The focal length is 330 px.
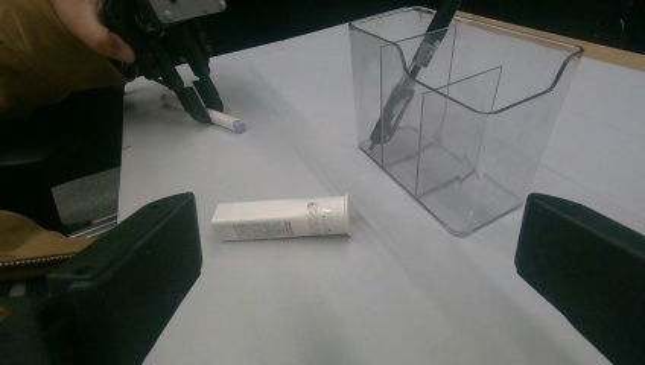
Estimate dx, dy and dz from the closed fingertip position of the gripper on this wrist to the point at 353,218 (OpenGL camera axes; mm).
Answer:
(12, -18, -113)

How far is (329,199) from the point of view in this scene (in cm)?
20.7

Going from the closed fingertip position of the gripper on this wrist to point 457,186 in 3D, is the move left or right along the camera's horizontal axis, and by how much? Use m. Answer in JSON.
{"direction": "right", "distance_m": 0.067}

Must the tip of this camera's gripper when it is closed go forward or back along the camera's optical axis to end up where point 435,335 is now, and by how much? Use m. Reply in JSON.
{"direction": "forward", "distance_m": 0.047}

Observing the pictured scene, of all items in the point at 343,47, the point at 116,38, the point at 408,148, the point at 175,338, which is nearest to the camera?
the point at 175,338

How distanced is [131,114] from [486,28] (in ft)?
1.24

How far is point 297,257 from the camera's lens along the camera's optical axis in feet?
0.67

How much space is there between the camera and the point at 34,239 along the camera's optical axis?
0.868 feet

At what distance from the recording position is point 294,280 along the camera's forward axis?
0.632ft

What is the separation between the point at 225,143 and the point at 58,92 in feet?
0.68

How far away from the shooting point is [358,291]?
0.18 m

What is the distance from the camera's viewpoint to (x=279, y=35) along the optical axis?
1.917ft

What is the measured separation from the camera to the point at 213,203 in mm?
255

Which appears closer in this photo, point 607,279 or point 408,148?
point 607,279

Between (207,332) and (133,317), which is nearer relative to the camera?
(133,317)

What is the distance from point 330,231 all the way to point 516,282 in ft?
0.35

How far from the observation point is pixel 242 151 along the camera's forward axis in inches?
12.00

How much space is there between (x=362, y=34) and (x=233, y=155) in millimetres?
156

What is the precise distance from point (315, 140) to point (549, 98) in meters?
0.19

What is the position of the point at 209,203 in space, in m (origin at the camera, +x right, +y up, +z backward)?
(-0.087, -0.016, -0.255)

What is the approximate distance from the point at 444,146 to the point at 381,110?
6.1cm

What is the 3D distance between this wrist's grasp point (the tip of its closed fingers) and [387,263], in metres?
0.10

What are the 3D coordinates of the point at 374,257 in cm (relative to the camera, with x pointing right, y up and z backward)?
(3.2, -4.5, -19.9)

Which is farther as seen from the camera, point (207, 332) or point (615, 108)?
point (615, 108)

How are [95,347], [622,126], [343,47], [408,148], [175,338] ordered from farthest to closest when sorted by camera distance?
1. [343,47]
2. [622,126]
3. [408,148]
4. [175,338]
5. [95,347]

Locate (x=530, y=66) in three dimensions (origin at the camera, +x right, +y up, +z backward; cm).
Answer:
(11.5, 6.4, -18.1)

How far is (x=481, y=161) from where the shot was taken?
16.7 cm
